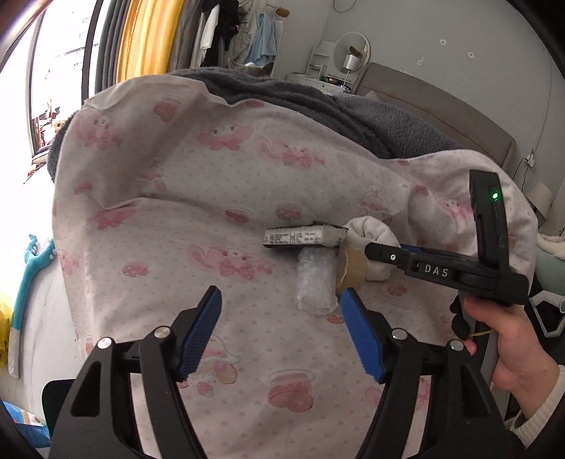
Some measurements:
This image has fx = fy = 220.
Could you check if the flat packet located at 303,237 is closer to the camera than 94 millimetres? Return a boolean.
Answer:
False
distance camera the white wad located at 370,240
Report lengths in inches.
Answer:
Depth: 8.6 inches.
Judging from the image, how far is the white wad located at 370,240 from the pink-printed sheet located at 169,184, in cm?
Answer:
Best guess: 23.7 centimetres.
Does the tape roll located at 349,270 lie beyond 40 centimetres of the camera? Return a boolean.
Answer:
False
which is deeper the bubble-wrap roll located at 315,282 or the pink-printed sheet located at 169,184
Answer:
Farther: the pink-printed sheet
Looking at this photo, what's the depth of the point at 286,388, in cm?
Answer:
Its depth is about 12.0 centimetres.
